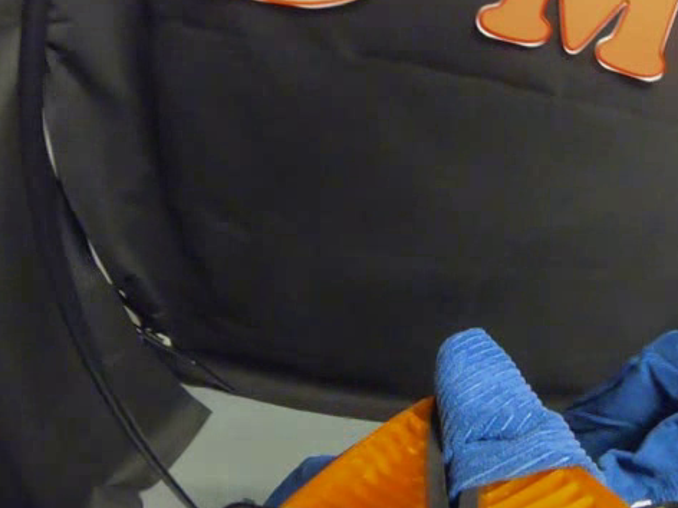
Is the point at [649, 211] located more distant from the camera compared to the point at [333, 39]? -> Yep.
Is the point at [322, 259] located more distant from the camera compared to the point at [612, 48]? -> Yep.
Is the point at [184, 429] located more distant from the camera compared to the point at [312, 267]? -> Yep.
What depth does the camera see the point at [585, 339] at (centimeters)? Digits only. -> 100.3
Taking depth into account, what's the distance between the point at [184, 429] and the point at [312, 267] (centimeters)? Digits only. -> 60.8
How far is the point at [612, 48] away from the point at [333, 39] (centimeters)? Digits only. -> 43.3
